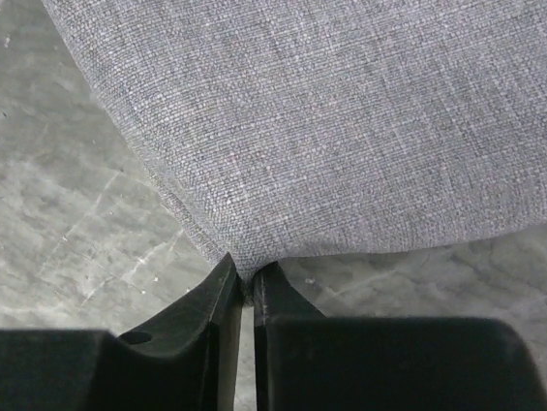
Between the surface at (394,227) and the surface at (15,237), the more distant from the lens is the surface at (15,237).
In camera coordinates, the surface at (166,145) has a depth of 13.2 centimeters.
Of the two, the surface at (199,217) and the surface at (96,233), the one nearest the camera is the surface at (199,217).
